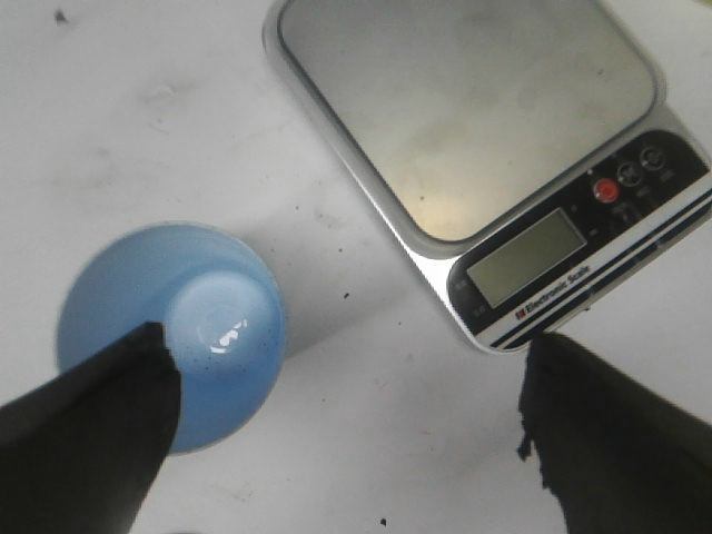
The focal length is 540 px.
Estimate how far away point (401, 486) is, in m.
0.25
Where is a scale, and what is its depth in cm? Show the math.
Position in the image: (467, 112)
Opposite edges: (368, 199), (619, 22)
Size in the image = sqrt((619 - 368)^2 + (199 - 22)^2) = 307 px
Physical size ≈ 14.2 cm
Distance = focal length * physical size / size in the image = 540 * 14.2 / 307 = 25.0 cm
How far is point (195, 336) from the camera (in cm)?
26.2
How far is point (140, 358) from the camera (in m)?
0.10
